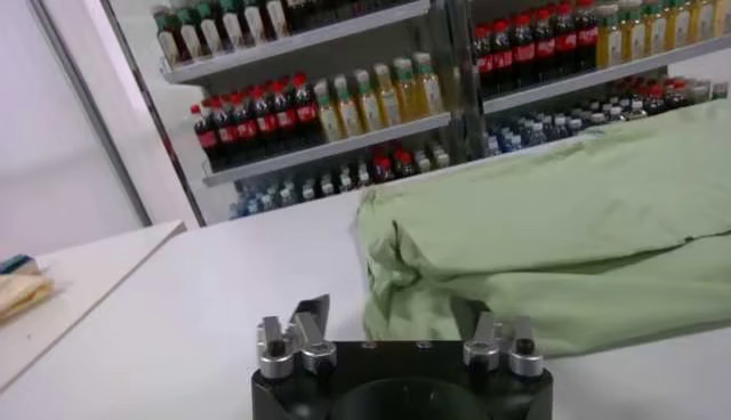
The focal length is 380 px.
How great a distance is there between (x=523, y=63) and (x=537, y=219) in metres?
1.128

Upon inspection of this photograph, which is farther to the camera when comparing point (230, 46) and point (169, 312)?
point (230, 46)

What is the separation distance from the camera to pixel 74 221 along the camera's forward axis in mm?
2055

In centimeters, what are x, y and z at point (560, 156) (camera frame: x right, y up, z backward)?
(24.1, 7.3, -46.4)

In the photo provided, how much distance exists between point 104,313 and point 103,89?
200.0 cm

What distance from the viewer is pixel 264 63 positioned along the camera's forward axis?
1.504 metres

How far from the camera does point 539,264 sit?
279 mm

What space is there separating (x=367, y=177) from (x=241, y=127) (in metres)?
0.468

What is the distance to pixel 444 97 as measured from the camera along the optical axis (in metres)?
1.284

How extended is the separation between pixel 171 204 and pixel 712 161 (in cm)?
228.6

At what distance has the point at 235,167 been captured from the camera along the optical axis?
4.315 feet

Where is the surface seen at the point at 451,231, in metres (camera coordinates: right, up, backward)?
(0.082, -0.014, -0.359)

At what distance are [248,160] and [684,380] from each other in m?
1.319

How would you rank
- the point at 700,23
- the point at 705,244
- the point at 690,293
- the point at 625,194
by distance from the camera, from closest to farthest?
1. the point at 690,293
2. the point at 705,244
3. the point at 625,194
4. the point at 700,23

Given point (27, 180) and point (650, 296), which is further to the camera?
point (27, 180)

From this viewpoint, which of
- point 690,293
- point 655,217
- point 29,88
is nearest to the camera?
point 690,293

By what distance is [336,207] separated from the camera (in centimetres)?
49.9

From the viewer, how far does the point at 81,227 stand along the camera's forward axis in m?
2.069

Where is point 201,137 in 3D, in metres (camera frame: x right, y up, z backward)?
(-0.567, 0.272, -1.297)

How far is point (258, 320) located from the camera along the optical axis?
30.4 cm

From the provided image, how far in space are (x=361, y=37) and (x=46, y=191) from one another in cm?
184.0

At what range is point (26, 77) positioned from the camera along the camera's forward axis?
176.3 cm
